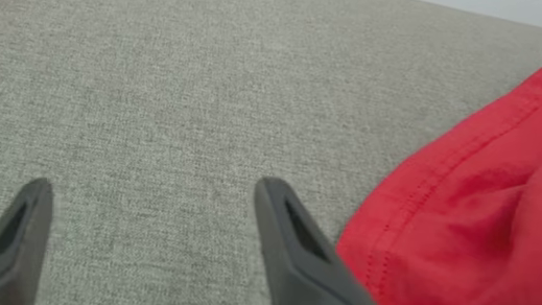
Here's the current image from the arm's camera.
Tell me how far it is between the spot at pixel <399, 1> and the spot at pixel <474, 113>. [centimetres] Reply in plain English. Best guess: 15.5 centimeters.
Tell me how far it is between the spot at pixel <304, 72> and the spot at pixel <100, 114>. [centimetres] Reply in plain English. Best guess: 10.9 centimeters.
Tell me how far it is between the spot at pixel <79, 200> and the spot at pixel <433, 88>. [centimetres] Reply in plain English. Best guess: 19.9 centimeters.
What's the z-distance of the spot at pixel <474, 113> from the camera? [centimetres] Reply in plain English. I'd say 28.4 centimeters.
